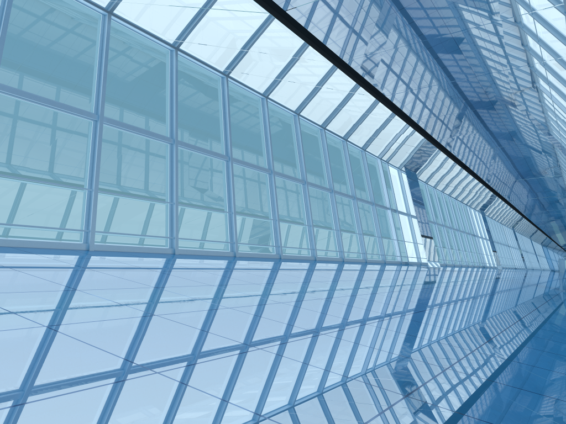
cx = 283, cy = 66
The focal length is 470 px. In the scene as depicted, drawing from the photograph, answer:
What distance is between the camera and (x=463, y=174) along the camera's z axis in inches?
709

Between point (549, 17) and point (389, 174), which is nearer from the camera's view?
point (549, 17)

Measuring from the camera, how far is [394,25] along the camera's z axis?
268 inches

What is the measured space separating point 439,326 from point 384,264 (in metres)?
12.9

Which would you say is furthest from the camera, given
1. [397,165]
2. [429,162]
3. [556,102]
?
[397,165]

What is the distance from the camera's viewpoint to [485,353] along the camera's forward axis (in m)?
4.12

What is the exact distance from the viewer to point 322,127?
17309mm

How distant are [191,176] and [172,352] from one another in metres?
46.0

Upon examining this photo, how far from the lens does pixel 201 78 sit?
52.3 meters

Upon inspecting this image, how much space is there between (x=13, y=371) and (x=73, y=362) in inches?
12.0

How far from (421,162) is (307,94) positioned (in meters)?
8.66

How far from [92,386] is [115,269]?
411cm

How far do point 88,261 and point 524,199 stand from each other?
22621mm

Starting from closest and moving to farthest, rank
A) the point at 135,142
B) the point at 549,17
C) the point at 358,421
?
the point at 358,421 → the point at 549,17 → the point at 135,142

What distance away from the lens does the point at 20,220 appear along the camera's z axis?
52619mm

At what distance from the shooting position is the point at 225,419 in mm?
1985

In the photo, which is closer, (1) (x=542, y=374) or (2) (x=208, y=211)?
(1) (x=542, y=374)

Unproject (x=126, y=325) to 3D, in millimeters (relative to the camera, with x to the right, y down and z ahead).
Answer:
(-1094, 1818, 3279)

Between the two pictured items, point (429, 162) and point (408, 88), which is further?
point (429, 162)

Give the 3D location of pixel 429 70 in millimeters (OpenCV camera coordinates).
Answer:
(2614, 82, 8367)

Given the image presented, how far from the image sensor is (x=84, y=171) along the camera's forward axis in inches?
2093

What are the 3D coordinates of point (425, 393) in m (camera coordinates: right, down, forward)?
(0.84, 1.92, 2.75)

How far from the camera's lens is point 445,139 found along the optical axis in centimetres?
1257
